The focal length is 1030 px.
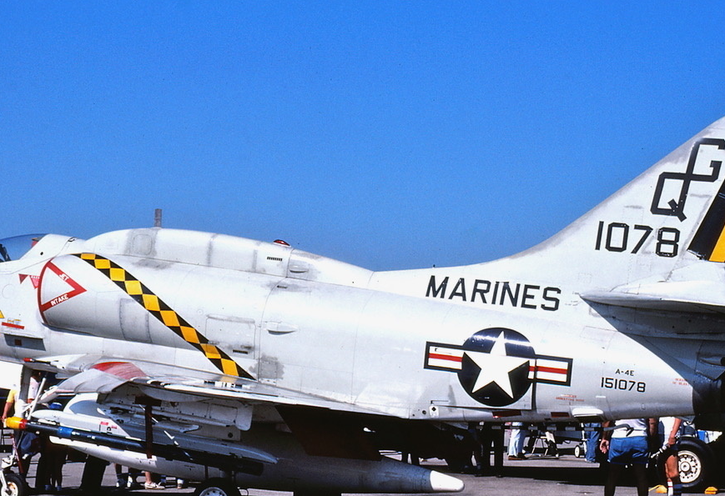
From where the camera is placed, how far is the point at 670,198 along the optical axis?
12.3 m

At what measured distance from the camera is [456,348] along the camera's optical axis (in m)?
12.1

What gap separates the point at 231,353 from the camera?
41.4 feet

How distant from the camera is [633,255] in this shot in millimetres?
12305

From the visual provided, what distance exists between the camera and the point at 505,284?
496 inches

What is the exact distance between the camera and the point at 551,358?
1184cm

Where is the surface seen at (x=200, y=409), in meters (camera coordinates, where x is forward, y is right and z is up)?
(11.92, -1.90, -1.90)

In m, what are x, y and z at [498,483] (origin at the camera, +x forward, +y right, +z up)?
(19.77, 2.62, -4.55)

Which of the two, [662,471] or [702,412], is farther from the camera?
[662,471]

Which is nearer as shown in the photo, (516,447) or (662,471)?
(662,471)

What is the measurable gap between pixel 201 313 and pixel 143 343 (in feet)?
2.95

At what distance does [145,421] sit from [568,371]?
495cm

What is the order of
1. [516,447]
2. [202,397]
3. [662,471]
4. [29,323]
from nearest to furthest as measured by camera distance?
[202,397], [29,323], [662,471], [516,447]

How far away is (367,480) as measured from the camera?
12.3 m

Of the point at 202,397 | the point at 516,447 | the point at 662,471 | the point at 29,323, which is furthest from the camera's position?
the point at 516,447

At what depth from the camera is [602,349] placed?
11805 mm

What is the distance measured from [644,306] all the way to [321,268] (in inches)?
157

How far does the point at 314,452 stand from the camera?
12489mm

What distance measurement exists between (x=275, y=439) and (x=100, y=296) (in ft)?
9.63

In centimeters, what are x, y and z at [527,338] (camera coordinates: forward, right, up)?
(1200, 191, -105)

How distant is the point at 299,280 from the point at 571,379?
3.58 meters

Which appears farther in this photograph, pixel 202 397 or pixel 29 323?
pixel 29 323

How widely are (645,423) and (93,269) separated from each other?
7800mm
